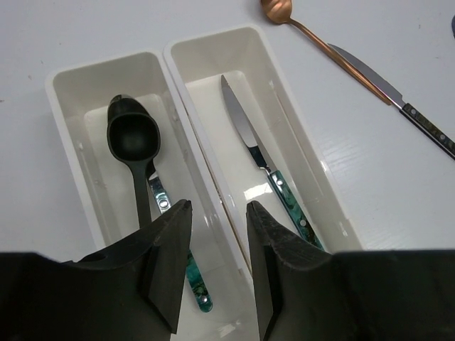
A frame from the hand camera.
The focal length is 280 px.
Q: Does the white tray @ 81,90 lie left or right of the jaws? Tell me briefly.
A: Measured against the claw, the white tray @ 81,90 lies left.
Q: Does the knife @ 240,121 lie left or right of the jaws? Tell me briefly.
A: Measured against the claw, the knife @ 240,121 lies right.
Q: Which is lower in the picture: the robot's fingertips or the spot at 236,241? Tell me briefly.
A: In the picture, the spot at 236,241 appears lower than the robot's fingertips.
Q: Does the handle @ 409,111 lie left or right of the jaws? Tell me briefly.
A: Measured against the claw, the handle @ 409,111 lies right.
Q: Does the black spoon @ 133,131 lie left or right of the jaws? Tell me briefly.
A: Measured against the claw, the black spoon @ 133,131 lies left.
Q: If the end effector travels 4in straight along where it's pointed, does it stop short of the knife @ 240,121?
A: yes
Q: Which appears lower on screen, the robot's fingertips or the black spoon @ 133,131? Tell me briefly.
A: In the frame, the robot's fingertips appear lower than the black spoon @ 133,131.
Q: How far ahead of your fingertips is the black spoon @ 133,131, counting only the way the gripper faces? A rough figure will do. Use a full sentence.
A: In the gripper's forward direction, the gap from the tips to the black spoon @ 133,131 measures 11cm.
